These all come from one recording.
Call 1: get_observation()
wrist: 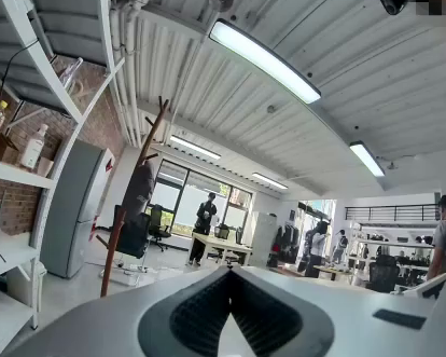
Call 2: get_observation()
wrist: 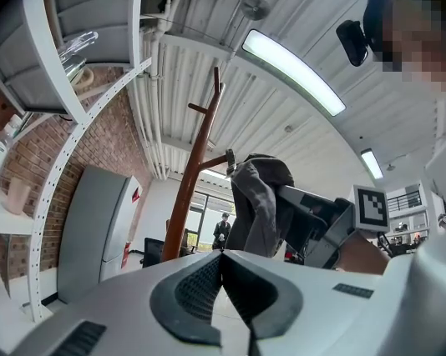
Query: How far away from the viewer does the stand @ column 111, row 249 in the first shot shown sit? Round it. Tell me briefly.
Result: Around 0.7 m.
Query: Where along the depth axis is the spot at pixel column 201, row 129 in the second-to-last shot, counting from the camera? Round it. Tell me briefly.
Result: 3.3 m from the camera.
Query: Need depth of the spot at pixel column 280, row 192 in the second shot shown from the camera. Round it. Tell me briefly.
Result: 0.2 m.
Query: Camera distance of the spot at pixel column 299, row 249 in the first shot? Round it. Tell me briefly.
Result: It's roughly 5.6 m from the lens.
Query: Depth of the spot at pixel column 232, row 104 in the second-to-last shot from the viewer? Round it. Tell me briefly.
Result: I'd say 2.5 m.
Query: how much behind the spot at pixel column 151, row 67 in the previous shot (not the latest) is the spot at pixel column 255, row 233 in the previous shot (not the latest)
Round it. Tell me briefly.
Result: That's about 3.1 m.
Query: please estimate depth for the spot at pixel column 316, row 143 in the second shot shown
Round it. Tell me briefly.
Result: 2.0 m or so.
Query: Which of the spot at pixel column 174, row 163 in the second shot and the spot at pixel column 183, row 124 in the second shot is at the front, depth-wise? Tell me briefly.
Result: The spot at pixel column 183, row 124 in the second shot, I think.
